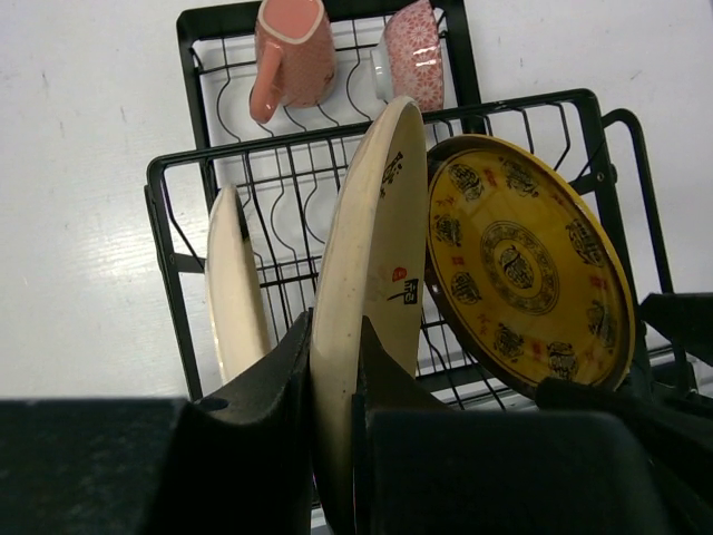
camera range to the yellow patterned plate at (524, 262):
9 inches.
camera range to point (75, 210):
18 inches.
camera range to point (272, 221):
18 inches.
camera range to the small patterned bowl at (410, 51):
15 inches.
camera range to point (103, 259):
18 inches.
camera range to point (502, 268):
9 inches.
the pinkish mug at (292, 51) distance to camera:
14 inches.
point (226, 62) camera depth:
18 inches.
